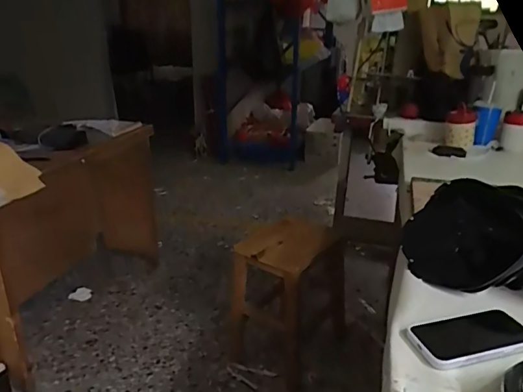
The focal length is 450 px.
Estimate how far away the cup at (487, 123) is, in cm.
158.7
